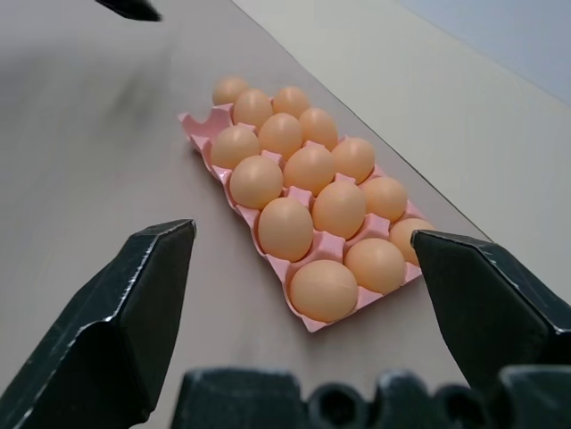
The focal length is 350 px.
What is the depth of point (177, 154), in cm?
34.0
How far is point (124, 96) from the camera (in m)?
0.378
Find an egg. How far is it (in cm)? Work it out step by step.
Pixel: (324, 290)
Edge pixels: (289, 291), (358, 291)
Size in pixels = 358 - 289 = 69 px
Actual size ≈ 4.4 cm
Distance from the camera = focal length * actual size / size in pixels = 350 * 4.4 / 69 = 22.3 cm
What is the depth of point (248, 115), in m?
0.337
